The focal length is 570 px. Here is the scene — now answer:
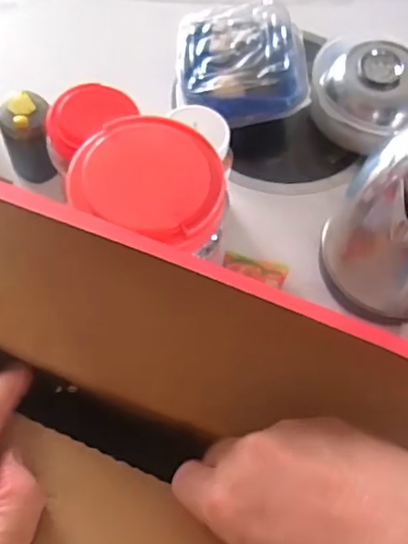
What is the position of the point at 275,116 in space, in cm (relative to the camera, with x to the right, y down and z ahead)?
(8.3, -18.0, 67.5)

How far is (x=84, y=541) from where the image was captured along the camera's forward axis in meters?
0.26

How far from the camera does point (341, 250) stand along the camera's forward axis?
0.59 m

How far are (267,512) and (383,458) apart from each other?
0.05 meters

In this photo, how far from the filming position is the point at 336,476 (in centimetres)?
20.1

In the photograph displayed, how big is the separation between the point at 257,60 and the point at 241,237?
0.20 m

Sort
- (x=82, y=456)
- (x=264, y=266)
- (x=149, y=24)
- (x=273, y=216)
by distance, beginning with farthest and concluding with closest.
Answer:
(x=149, y=24) > (x=273, y=216) > (x=264, y=266) > (x=82, y=456)

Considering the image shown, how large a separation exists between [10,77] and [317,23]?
41.9 centimetres

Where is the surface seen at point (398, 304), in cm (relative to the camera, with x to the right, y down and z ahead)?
(20.2, 3.5, 58.8)

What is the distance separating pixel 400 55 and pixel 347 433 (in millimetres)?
609

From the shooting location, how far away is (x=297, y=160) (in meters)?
0.79

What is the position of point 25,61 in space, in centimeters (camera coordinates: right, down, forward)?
(-24.2, -28.3, 78.8)

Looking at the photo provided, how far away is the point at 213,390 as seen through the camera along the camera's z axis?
27.5cm

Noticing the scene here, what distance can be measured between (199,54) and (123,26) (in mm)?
172

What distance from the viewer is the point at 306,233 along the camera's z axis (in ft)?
2.21

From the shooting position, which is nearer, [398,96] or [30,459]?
[30,459]

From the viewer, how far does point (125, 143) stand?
1.443ft

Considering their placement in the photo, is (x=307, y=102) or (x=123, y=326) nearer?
(x=123, y=326)

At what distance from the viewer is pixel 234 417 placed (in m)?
0.27

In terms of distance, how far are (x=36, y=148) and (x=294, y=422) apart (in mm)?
478

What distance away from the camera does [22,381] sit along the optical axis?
0.988ft

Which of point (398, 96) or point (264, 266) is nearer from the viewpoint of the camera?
point (264, 266)

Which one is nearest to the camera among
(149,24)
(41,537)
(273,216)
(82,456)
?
(41,537)
